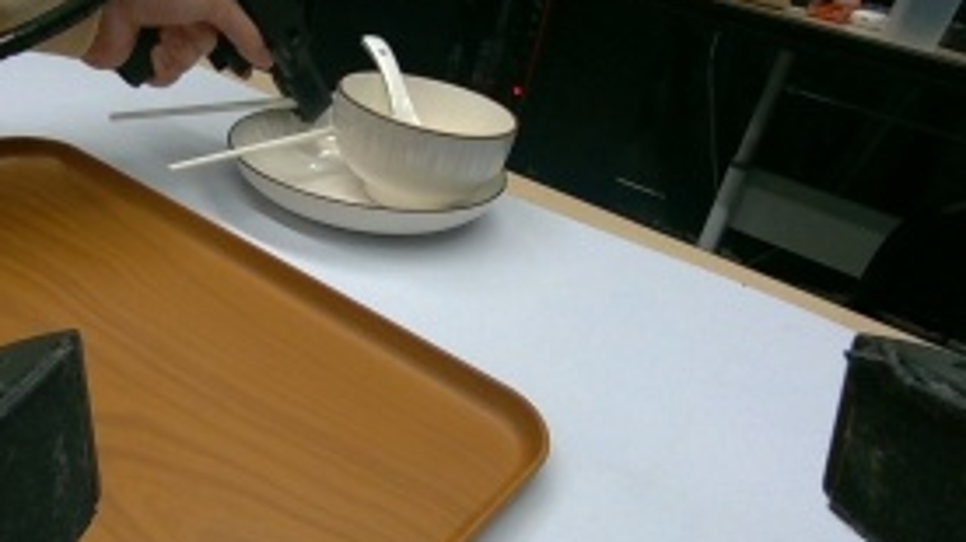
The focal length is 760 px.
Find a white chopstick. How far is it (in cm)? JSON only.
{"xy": [180, 162], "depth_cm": 51.2}
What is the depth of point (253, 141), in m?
0.515
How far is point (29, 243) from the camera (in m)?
0.382
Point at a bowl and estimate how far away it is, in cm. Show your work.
Pixel: (428, 162)
Endpoints: (336, 133), (506, 155)
Span in pixels = √((506 − 336)² + (155 − 133)²) = 171 px
Real span ≈ 10.1 cm
Distance = focal length × real span / span in pixels = 760 × 10.1 / 171 = 44.9 cm
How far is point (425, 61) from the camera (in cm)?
228.4
